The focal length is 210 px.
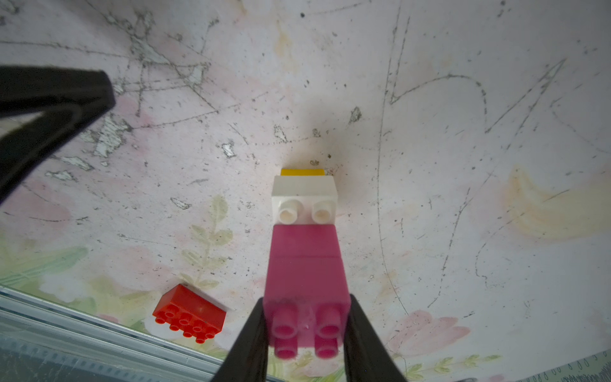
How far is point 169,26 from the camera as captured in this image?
0.115 metres

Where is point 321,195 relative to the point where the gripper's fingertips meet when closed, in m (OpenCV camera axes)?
(0.008, -0.047, 0.005)

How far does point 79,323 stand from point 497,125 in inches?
17.64

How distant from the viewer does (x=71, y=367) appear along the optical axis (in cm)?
29.3

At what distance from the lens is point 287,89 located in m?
0.131

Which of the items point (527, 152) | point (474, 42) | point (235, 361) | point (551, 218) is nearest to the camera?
point (235, 361)

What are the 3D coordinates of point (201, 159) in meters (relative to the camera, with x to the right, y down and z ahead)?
(-0.072, -0.019, 0.153)

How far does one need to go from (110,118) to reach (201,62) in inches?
2.82

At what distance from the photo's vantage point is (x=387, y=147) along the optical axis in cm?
15.1

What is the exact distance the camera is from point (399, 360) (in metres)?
0.313

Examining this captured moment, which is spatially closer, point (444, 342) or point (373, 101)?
point (373, 101)

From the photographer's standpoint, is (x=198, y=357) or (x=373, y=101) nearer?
(x=373, y=101)

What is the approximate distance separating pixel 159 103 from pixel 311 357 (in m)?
0.376

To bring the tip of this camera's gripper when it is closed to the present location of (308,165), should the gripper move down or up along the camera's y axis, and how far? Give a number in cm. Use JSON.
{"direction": "up", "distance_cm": 6.5}

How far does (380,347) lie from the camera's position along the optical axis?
67 millimetres

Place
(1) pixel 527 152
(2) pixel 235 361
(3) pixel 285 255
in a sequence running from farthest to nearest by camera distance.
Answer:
(1) pixel 527 152, (3) pixel 285 255, (2) pixel 235 361

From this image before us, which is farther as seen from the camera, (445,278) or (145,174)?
(445,278)

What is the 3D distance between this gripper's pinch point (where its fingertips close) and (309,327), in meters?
0.016

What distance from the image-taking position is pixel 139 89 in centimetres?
13.0

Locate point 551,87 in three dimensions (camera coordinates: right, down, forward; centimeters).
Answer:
(15.6, -5.8, 13.3)

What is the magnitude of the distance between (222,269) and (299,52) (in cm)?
18.8

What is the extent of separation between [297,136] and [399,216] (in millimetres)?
108

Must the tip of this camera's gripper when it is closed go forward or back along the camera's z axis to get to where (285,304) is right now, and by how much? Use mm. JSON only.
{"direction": "back", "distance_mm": 17}

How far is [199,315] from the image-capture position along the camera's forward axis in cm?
22.0

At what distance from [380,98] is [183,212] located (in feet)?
0.551

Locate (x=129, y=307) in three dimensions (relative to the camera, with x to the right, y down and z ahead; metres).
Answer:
(-0.194, 0.125, 0.238)

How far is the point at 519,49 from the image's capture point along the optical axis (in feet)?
0.402
